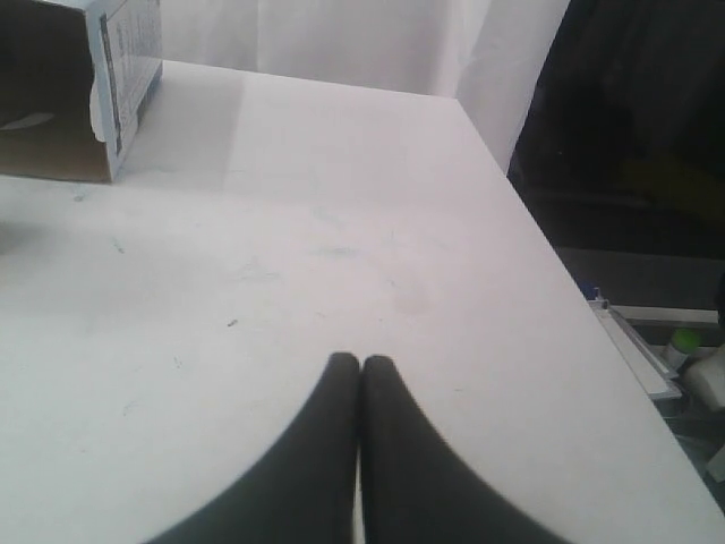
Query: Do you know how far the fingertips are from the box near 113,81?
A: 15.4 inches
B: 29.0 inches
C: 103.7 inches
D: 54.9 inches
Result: A
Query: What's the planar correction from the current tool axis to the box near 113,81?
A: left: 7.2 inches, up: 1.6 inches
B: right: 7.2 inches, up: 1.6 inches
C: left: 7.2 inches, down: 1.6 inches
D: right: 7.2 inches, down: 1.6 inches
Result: A
